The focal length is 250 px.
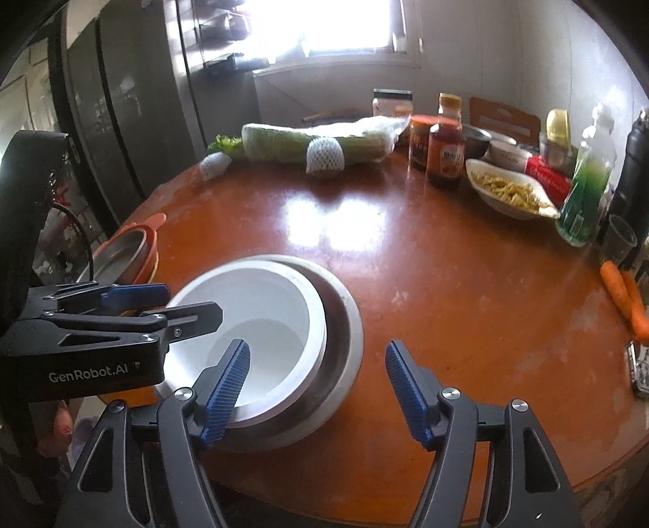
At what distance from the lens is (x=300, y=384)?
0.103 meters

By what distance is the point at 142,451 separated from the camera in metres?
0.054

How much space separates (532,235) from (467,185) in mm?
147

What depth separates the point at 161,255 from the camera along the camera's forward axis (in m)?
0.294

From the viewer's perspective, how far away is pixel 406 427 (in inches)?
5.36

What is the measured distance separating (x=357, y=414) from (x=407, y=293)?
11.5 centimetres

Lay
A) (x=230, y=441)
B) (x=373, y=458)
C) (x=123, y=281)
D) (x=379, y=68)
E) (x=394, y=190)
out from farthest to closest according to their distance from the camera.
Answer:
(x=379, y=68) > (x=394, y=190) > (x=123, y=281) > (x=373, y=458) > (x=230, y=441)

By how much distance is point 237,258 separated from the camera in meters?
0.270

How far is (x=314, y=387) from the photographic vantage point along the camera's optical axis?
0.118 m

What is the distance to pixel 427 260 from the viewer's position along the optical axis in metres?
0.240

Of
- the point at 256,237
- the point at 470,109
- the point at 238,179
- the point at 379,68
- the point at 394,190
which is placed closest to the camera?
the point at 256,237

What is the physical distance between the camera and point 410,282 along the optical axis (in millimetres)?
222

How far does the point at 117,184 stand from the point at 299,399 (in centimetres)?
158.0

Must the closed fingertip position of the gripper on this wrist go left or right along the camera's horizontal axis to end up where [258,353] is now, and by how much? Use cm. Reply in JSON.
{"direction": "left", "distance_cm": 4.4}

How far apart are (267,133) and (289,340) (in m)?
0.400

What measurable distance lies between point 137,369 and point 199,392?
2.6 cm

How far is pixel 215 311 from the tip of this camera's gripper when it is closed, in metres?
0.066

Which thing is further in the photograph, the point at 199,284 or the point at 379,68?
the point at 379,68

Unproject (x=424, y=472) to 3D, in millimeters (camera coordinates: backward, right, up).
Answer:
(-112, 66, -123)

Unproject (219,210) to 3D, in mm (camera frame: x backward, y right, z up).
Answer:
(-356, -157, 104)

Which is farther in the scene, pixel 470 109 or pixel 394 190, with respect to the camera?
pixel 470 109

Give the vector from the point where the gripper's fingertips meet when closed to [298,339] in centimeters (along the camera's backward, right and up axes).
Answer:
(-3.4, -1.6, -0.5)

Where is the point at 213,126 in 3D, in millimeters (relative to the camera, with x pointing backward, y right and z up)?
(-881, -468, 664)

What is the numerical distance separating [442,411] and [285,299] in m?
0.116

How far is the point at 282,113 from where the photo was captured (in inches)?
47.78

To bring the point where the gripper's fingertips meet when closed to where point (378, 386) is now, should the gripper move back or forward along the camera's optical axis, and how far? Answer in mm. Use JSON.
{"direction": "forward", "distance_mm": 31}

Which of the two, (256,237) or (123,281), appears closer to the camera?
(123,281)
